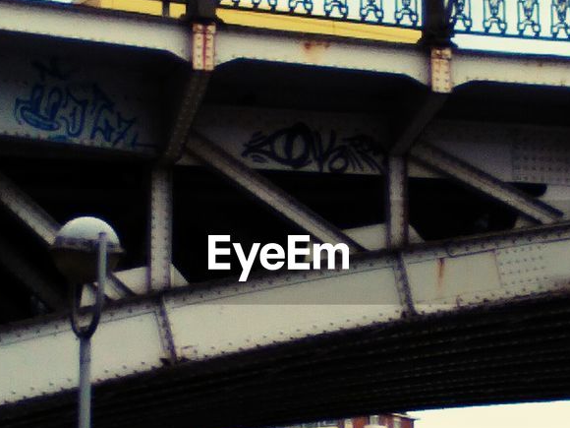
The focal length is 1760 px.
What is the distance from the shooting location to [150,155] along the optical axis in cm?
1612

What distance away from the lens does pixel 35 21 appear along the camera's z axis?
14949 millimetres

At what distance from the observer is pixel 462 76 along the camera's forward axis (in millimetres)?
16740

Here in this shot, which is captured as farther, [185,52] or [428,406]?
[428,406]

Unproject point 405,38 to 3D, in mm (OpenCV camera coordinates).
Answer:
(1246, -1810, 18256)

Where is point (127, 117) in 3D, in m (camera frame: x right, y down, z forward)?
(-1.42, -0.87, 16.05)

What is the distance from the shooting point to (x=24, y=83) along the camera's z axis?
15494mm

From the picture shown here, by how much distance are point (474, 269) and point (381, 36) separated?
3.70 meters

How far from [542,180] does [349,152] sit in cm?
217

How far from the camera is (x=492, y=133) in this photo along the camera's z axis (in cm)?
1774

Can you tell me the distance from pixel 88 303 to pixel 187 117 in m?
1.87

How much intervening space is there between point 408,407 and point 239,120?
10.7 meters

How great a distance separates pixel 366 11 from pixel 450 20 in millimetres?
891

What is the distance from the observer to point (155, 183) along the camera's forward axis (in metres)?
16.2

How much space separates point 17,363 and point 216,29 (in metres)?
3.43

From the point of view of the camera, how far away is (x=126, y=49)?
1542 cm

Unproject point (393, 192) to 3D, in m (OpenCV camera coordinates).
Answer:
(1.05, -0.21, 16.98)

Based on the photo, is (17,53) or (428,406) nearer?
(17,53)

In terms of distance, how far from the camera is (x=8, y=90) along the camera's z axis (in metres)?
15.4

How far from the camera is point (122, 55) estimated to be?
15.7 meters
